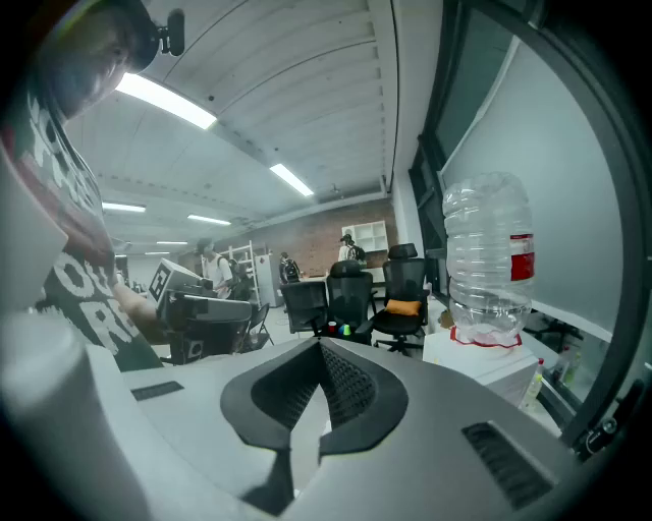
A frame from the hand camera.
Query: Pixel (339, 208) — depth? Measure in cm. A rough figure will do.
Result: 380 centimetres
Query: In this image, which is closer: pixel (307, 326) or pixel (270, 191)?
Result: pixel (307, 326)
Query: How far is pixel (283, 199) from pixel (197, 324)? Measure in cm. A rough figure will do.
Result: 388 centimetres
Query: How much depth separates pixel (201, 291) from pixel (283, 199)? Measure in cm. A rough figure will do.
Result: 337 centimetres
